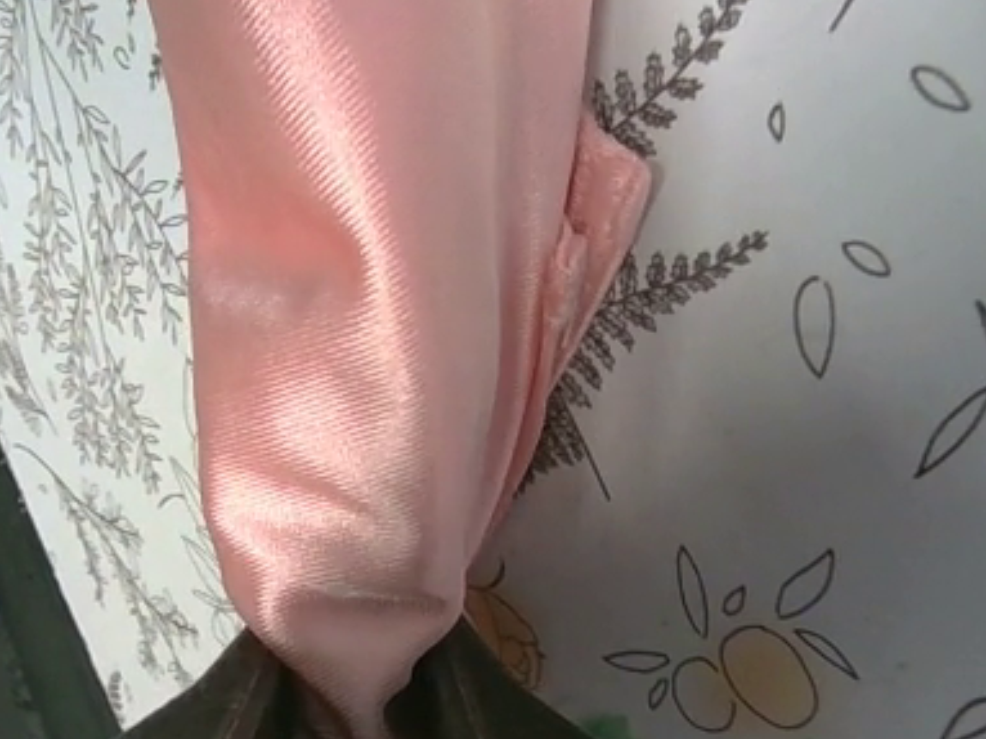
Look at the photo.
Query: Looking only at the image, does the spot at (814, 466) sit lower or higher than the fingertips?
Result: higher
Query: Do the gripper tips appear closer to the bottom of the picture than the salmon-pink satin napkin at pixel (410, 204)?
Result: yes
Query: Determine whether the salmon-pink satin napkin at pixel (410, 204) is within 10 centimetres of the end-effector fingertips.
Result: yes
